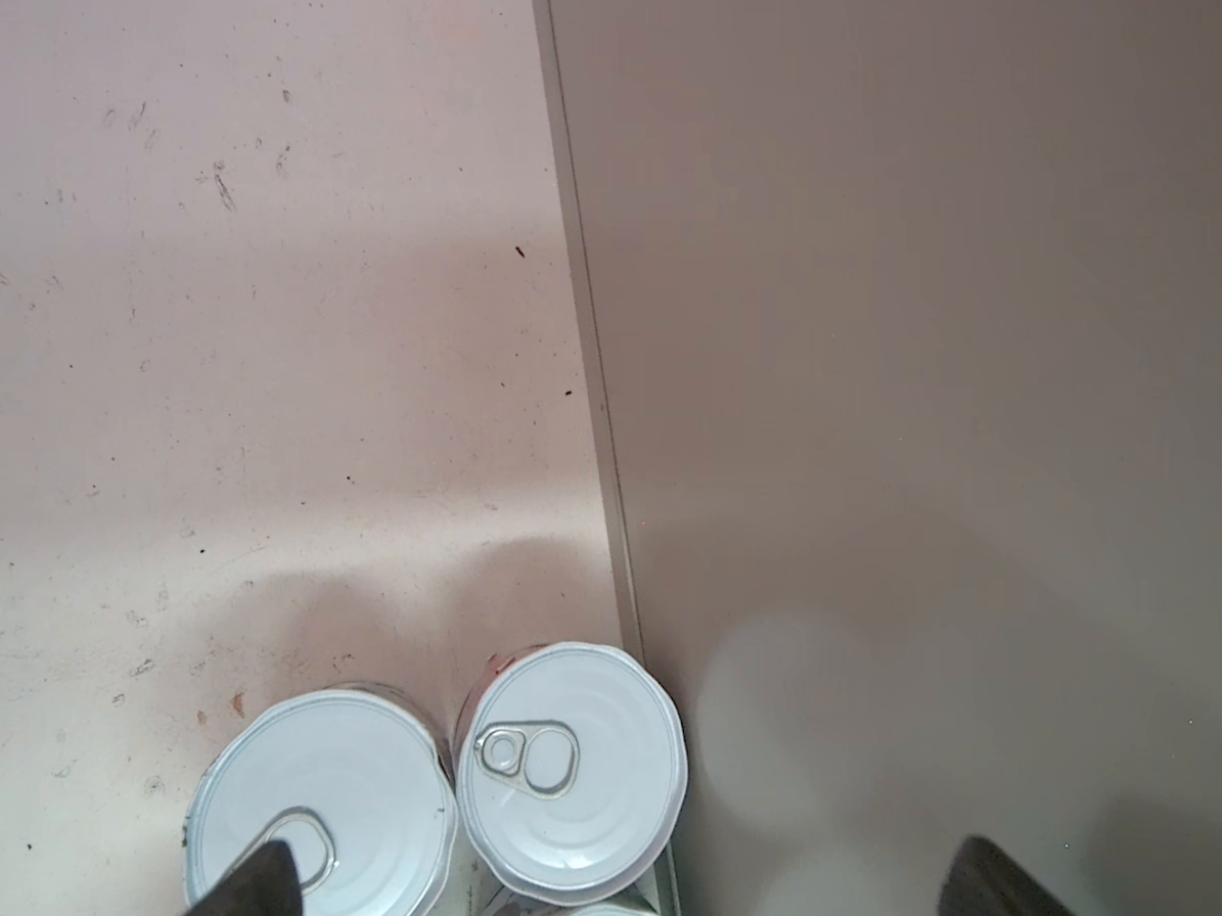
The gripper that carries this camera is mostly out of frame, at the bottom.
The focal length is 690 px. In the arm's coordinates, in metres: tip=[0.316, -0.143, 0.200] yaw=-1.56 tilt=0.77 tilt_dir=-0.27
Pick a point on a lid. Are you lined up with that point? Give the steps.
Lid: at (575, 754)
Spot straight below the gripper: (504, 784)
Gap right in the picture ≈ 0.022 m
Gap up in the picture ≈ 0.008 m
Picture right, in the arm's axes = (cos(yaw), sin(yaw)) = (cos(-1.56), sin(-1.56)) = (0.011, -1.000)
Picture up, in the arm's axes = (-sin(yaw), cos(yaw)) = (1.000, 0.011)
Move = gap right * picture right + gap up * picture up = 0.022 * (0.011, -1.000) + 0.008 * (1.000, 0.011) = (0.008, -0.022) m
Target = tip + move = (0.316, -0.143) + (0.008, -0.022) = (0.324, -0.165) m
Length of the move = sqrt(0.008^2 + (-0.022)^2) = 0.023 m
Lined up (within 0.02 m)? 0.023 >= 0.02, so no
